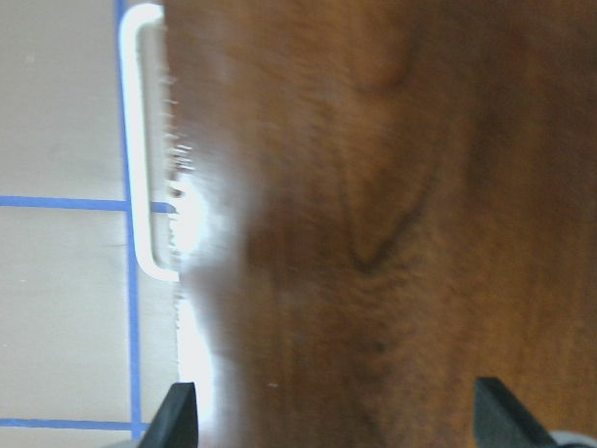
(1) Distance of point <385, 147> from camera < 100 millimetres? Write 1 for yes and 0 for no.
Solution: 0
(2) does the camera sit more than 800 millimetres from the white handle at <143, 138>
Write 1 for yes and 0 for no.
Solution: 0
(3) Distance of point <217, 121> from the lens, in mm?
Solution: 225 millimetres
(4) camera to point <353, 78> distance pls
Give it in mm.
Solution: 224 millimetres
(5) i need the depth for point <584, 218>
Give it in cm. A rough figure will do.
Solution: 24 centimetres
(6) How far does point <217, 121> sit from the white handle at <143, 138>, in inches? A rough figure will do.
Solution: 9 inches
